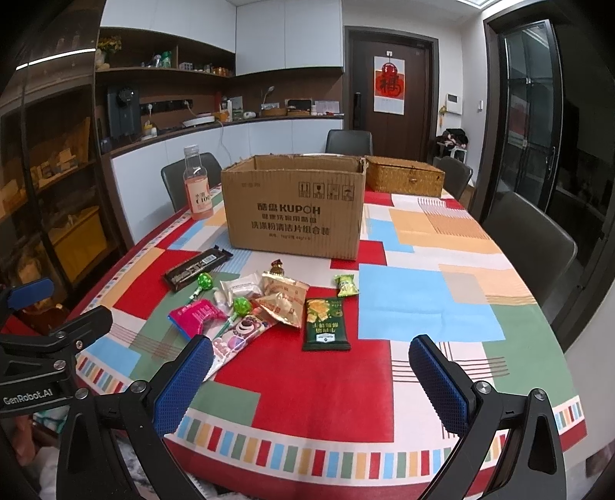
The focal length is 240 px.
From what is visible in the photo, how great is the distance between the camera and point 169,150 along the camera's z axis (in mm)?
1103

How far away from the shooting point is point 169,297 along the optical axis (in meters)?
0.328

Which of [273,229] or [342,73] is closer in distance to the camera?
[273,229]

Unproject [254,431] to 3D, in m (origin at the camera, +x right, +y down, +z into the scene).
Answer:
(-0.050, 0.165, 0.168)

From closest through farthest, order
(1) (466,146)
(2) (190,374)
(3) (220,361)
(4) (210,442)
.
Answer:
1. (2) (190,374)
2. (4) (210,442)
3. (3) (220,361)
4. (1) (466,146)

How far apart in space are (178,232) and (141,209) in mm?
714

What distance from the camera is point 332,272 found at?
37.3cm

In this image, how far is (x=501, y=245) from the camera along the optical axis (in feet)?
1.751

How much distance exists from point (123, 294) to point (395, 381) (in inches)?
17.34

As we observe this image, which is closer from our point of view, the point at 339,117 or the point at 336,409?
the point at 336,409

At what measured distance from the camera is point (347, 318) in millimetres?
292

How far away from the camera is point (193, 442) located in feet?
0.490

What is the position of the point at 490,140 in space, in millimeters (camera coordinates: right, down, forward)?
(1502, -946, 1375)

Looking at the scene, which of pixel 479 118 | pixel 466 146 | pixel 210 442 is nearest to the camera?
pixel 210 442

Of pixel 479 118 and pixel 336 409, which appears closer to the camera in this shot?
pixel 336 409

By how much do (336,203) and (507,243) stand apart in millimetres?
566

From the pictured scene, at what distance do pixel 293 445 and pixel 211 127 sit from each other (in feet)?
5.978

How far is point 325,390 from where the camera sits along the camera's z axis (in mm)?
208

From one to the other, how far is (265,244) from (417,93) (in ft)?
8.623

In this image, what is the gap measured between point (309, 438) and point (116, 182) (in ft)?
3.877

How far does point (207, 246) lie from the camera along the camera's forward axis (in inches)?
17.99

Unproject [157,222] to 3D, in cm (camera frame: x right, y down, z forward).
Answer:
(-81.4, -16.3, 110.3)

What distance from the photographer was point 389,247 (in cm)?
43.7
